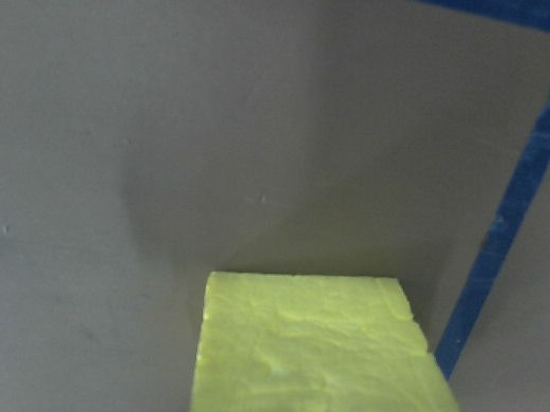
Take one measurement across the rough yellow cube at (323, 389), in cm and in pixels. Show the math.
Actual span ≈ 6.1 cm
Endpoints: (193, 389), (449, 389)
Span in the image = 449 - 193 = 256 px
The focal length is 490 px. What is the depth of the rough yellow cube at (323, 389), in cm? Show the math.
Distance from the camera = focal length * actual span / span in the image = 490 * 6.1 / 256 = 11.7 cm
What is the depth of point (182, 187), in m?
0.141
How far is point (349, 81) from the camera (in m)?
0.131
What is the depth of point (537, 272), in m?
0.164
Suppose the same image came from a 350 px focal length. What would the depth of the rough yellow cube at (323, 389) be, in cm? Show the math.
Distance from the camera = focal length * actual span / span in the image = 350 * 6.1 / 256 = 8.3 cm
